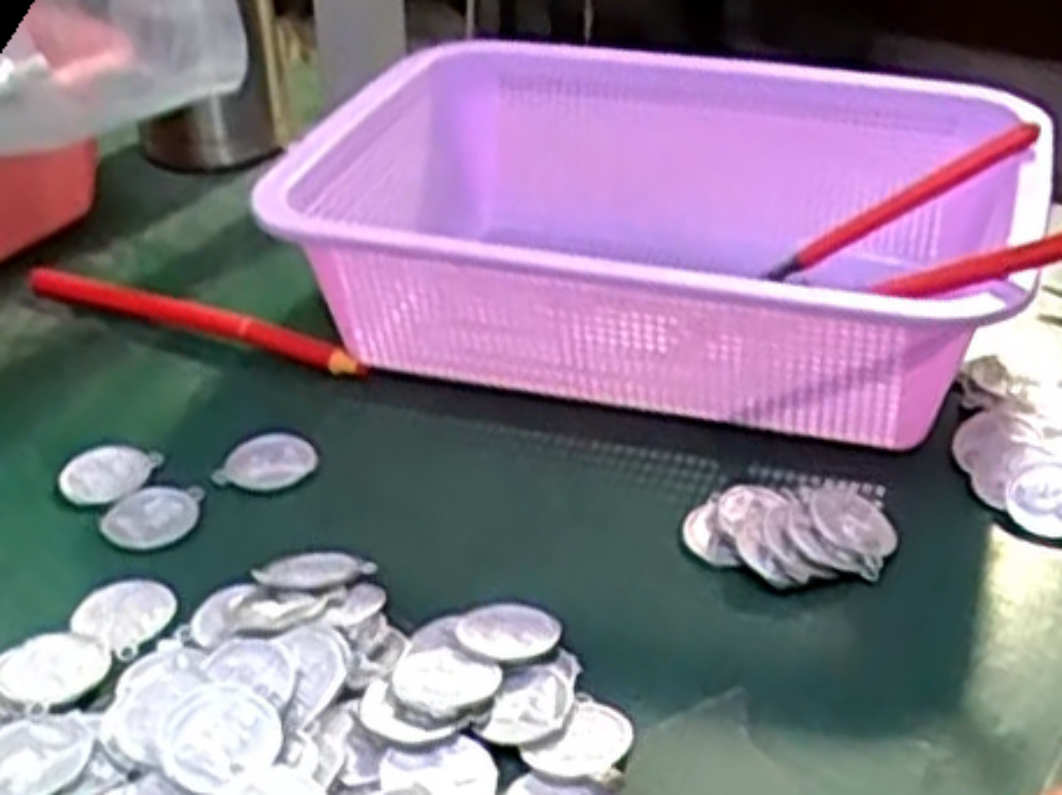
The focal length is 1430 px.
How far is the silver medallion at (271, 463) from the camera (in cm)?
49.2
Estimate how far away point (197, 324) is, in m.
0.556
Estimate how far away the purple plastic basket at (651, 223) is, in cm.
54.8
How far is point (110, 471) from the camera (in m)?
0.485
